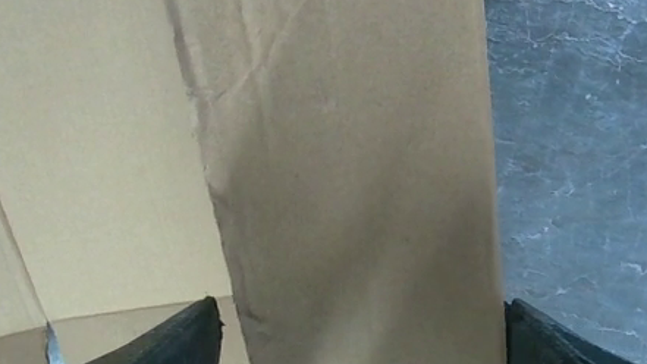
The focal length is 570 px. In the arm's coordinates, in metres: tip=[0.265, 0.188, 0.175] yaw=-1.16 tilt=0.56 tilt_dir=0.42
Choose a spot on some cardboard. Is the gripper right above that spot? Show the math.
Cardboard: pixel (151, 68)
Spot straight below the gripper: (358, 314)
Error right in the picture: about -0.104 m
Error up in the picture: about 0.057 m
Picture right, in the arm's axes = (cos(yaw), sin(yaw)) = (cos(-1.16), sin(-1.16)) = (0.399, -0.917)
Picture up, in the arm's axes = (-sin(yaw), cos(yaw)) = (0.917, 0.399)
Move = error right * picture right + error up * picture up = -0.104 * (0.399, -0.917) + 0.057 * (0.917, 0.399) = (0.011, 0.118) m
New position = tip + move = (0.265, 0.188) + (0.011, 0.118) = (0.276, 0.306) m
Length of the move = sqrt(0.011^2 + 0.118^2) = 0.119 m
Lined up (within 0.02 m)? 0.119 >= 0.02, so no
